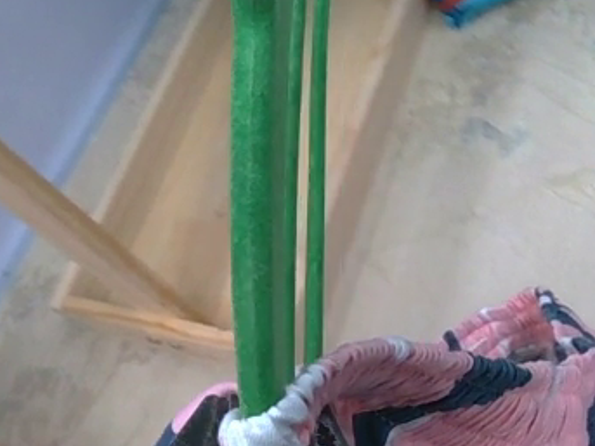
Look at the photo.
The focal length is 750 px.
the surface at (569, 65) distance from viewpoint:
63.8 cm
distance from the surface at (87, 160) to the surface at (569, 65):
49.8 cm
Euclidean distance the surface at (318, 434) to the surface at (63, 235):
41.7 cm
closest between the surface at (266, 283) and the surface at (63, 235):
the surface at (266, 283)
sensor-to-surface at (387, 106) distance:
66.6 cm
